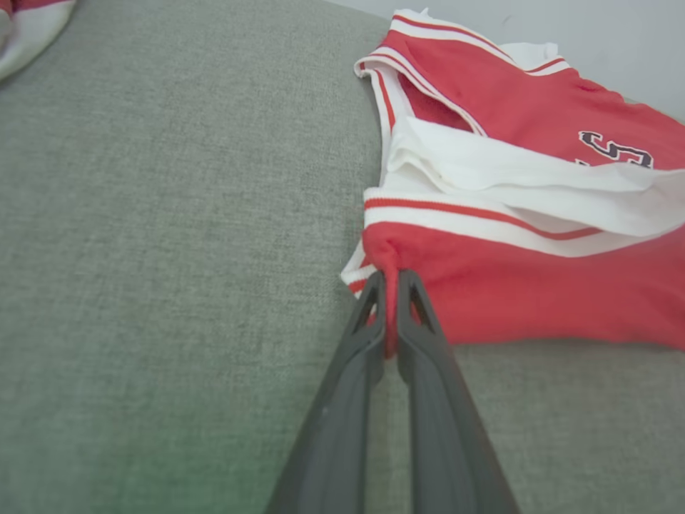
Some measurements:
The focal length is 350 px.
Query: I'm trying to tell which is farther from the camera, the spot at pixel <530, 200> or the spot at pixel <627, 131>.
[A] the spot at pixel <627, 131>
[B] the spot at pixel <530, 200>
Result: A
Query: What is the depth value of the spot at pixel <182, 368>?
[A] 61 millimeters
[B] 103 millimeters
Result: B
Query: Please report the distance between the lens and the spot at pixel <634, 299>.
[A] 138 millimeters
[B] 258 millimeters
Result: A
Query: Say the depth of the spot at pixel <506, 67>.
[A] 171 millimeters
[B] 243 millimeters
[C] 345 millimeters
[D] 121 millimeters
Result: B
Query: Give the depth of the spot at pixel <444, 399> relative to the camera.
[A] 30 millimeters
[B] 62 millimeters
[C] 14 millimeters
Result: B
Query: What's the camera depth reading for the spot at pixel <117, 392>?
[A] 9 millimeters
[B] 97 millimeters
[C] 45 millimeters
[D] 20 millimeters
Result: B
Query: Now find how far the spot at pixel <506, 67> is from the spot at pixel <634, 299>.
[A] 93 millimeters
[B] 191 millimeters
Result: B
